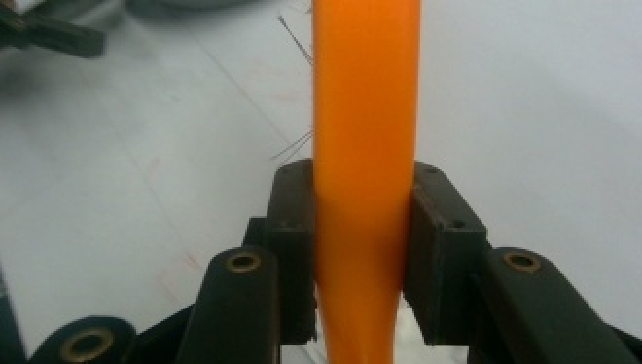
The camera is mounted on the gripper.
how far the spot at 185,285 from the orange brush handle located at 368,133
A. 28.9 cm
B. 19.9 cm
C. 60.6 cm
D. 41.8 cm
B
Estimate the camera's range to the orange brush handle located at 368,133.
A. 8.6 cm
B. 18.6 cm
A
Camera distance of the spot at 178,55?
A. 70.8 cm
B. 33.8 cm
B
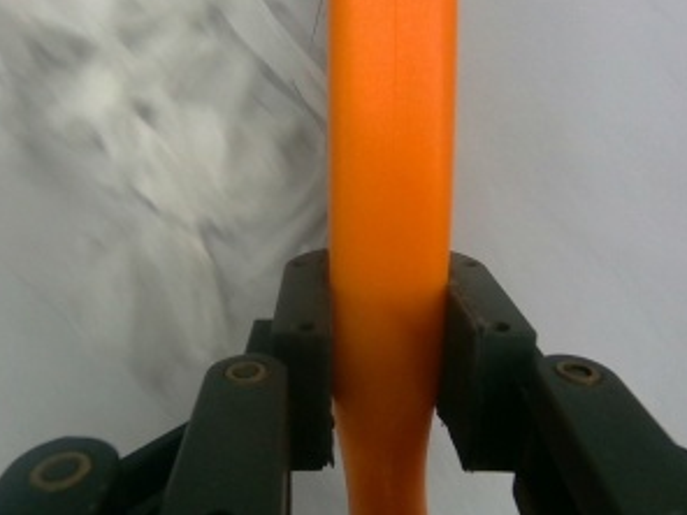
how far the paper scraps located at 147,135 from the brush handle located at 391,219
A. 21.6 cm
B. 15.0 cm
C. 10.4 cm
C
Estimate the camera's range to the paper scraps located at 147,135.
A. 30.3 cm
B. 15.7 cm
B
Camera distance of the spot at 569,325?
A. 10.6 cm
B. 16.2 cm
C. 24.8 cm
B
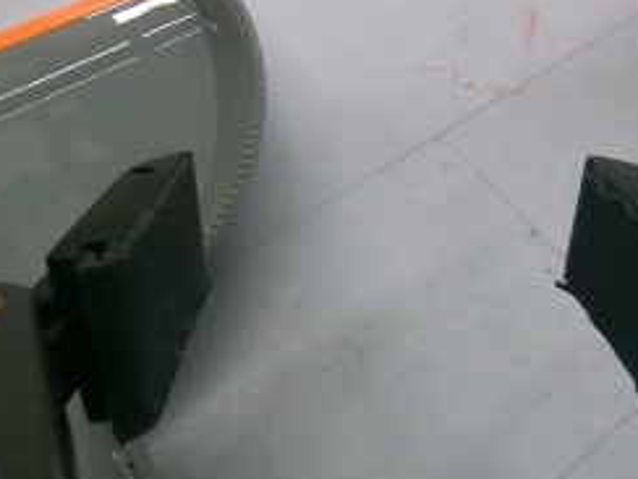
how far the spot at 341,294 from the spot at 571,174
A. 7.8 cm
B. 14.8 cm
A
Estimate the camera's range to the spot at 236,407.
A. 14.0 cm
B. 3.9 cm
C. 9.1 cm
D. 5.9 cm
A
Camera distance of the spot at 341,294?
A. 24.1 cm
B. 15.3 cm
B
